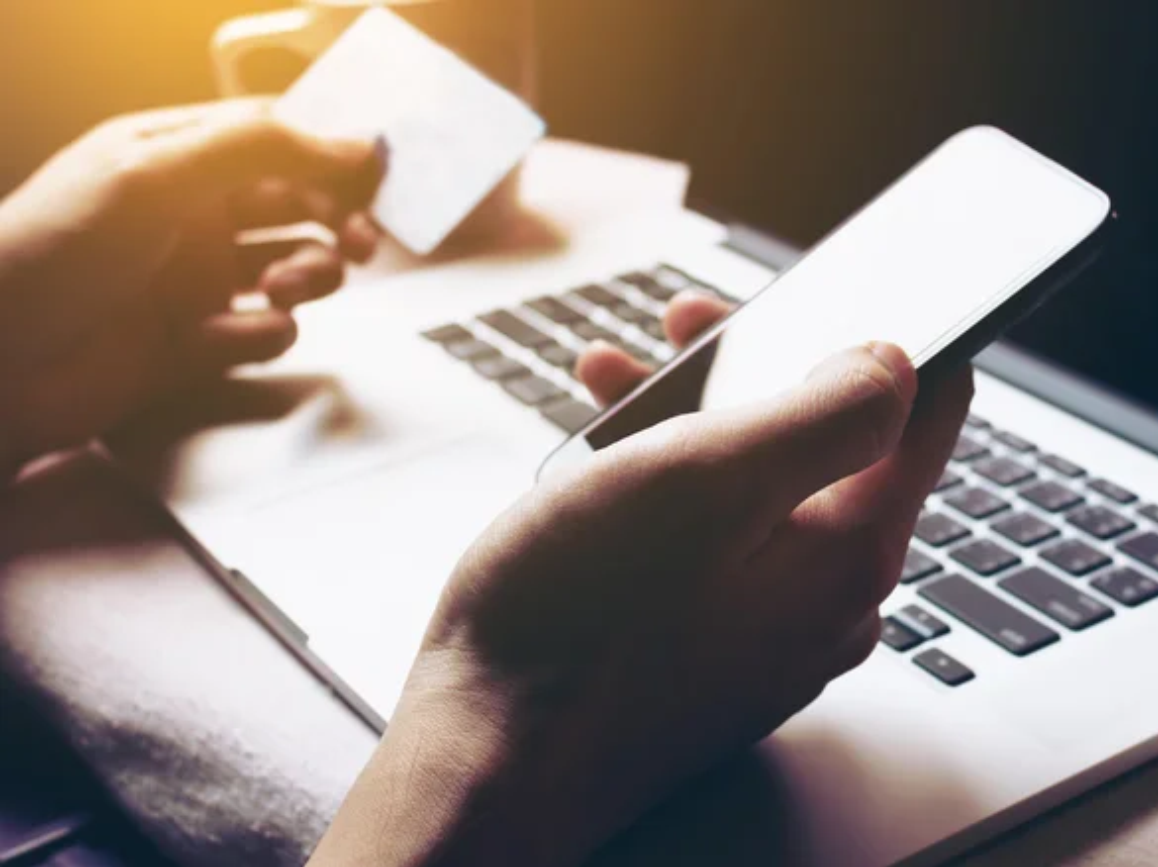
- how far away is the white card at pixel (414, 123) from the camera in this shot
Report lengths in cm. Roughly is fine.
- ~67 centimeters
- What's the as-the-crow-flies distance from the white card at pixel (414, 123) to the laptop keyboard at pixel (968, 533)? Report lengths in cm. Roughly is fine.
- ~28 centimeters
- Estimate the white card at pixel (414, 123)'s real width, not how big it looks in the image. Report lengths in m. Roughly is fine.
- ~0.08 meters
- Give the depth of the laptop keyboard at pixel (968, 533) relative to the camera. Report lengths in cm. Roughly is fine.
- ~49 centimeters
